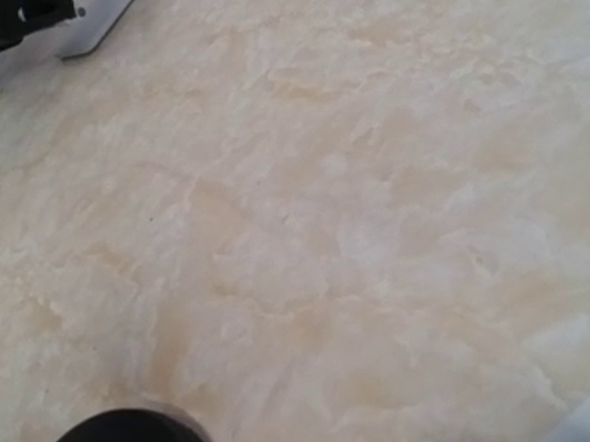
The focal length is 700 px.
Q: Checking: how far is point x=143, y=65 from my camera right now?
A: In this image, the depth of point x=143, y=65 is roughly 53.6 cm.
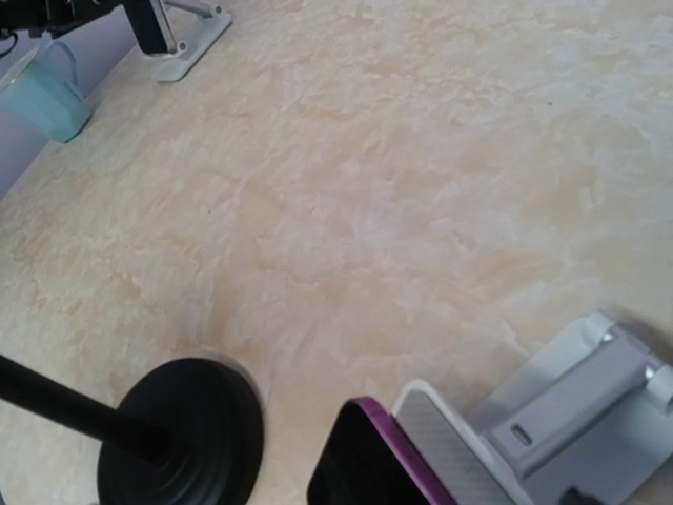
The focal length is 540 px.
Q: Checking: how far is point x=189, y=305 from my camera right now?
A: In this image, the depth of point x=189, y=305 is roughly 35.1 cm.
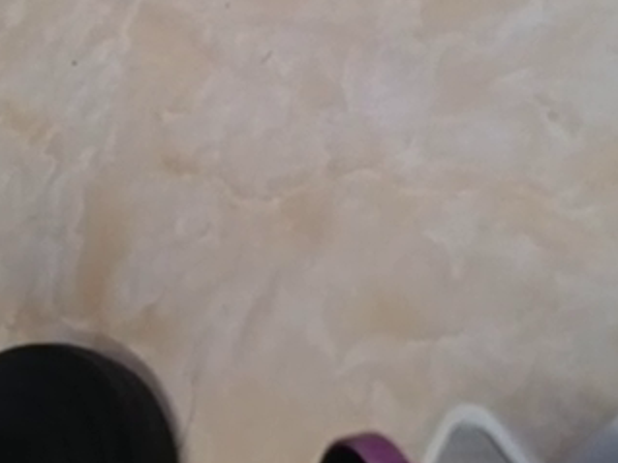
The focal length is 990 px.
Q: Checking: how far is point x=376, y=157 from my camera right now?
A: In this image, the depth of point x=376, y=157 is roughly 28.4 cm.
